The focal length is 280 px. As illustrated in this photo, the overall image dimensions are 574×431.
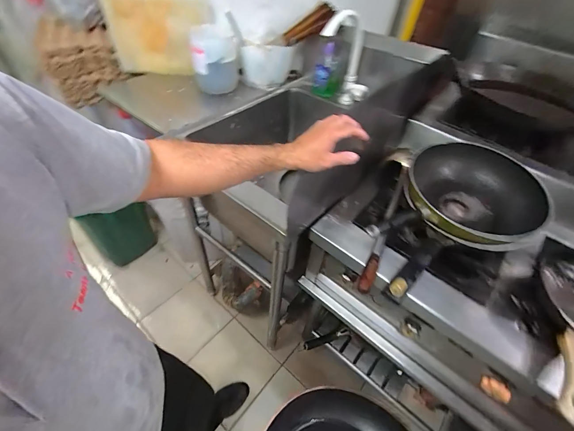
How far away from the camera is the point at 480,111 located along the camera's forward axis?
2.552 feet

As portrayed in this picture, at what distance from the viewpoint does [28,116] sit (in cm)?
21.3

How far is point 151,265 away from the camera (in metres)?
1.515

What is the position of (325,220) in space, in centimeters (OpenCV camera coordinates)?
(9.3, 1.2, 67.6)

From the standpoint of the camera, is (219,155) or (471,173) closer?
(219,155)

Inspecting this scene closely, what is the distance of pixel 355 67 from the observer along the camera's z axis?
3.456ft

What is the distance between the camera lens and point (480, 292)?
57.0 centimetres

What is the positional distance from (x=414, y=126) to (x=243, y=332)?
112.2cm

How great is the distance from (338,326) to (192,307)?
732 mm

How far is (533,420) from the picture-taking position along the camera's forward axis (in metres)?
0.570

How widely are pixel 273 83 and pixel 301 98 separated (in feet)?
0.410

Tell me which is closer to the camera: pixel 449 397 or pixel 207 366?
pixel 449 397

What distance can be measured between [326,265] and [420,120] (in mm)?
505

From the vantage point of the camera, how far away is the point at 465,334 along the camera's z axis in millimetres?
520

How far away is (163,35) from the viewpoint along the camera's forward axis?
0.974 m

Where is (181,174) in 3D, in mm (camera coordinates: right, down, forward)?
(-148, -57, 394)

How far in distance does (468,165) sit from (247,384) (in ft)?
3.741

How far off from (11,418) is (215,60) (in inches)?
39.00

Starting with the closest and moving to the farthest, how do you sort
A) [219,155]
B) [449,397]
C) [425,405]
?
[219,155] → [449,397] → [425,405]

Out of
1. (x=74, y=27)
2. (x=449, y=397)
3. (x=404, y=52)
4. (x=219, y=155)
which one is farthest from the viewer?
(x=74, y=27)

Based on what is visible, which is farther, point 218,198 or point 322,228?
point 218,198

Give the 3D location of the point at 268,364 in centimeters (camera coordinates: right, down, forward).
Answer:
(-8.2, 65.2, 123.3)

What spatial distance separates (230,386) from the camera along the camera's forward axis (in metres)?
1.176
